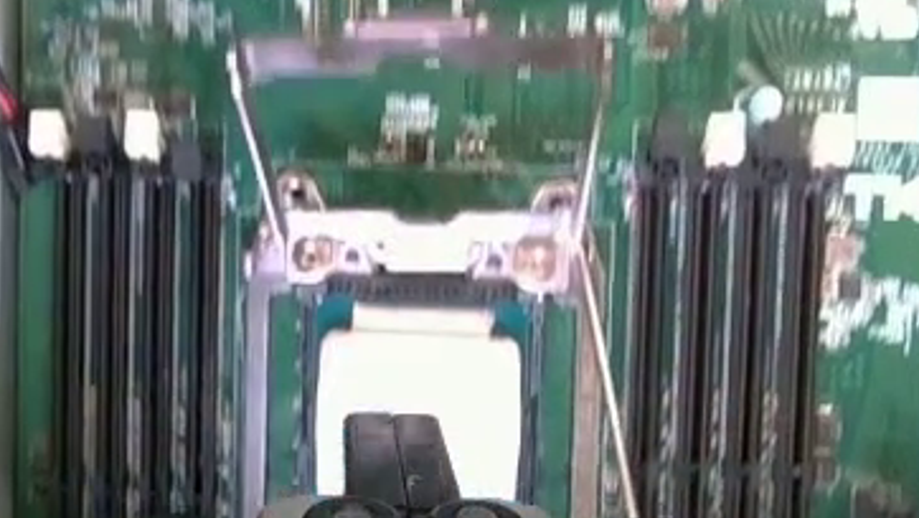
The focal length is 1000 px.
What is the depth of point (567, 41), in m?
0.211
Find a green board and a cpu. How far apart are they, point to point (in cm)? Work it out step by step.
Green board: pixel (701, 69), depth ≈ 20.8 cm
Cpu: pixel (425, 359), depth ≈ 21.0 cm
Difference in the image plane ≈ 8.3 cm
Depth difference = 21.0 - 20.8 = 0.2 cm
Total distance = sqrt(difference in the image plane^2 + depth difference^2) = sqrt(8.3^2 + 0.2^2) = 8.3 cm
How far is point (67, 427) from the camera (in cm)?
22.5
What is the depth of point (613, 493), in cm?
21.2
